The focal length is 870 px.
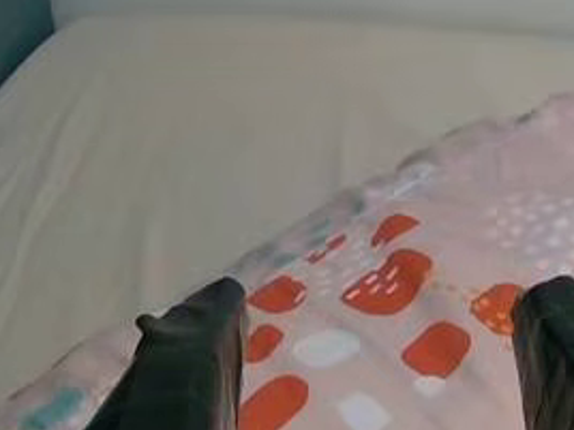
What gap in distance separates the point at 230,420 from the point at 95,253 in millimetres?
608

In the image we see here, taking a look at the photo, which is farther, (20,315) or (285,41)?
(285,41)

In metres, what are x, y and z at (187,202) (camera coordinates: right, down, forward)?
(-0.083, -0.011, 0.733)

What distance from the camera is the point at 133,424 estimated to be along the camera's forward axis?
2.93 inches

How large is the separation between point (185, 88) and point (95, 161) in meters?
0.13

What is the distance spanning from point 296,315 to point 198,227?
31.8 cm

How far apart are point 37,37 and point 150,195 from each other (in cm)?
30.9

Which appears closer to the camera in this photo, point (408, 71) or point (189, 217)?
point (189, 217)

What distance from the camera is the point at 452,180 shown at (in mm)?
482

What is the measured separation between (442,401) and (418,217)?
127 mm

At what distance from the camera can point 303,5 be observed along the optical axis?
3.146 ft

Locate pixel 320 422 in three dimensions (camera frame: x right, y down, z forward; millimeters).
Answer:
(13, 82, 343)

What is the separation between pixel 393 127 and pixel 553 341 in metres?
0.73

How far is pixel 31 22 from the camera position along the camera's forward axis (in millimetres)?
924

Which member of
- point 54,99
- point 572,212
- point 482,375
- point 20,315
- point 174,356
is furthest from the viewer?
point 54,99

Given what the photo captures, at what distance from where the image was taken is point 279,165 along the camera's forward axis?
2.531 ft

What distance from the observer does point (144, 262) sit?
676 millimetres

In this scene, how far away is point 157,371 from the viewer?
3.18 inches

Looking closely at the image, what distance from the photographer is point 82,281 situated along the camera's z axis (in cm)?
66.0

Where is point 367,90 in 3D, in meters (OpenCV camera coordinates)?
(0.079, -0.121, 0.850)

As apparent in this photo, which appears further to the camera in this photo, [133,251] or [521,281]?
[133,251]

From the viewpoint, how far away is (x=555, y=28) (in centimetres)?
93.6

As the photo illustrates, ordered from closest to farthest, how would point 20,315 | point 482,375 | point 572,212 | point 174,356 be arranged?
point 174,356
point 482,375
point 572,212
point 20,315
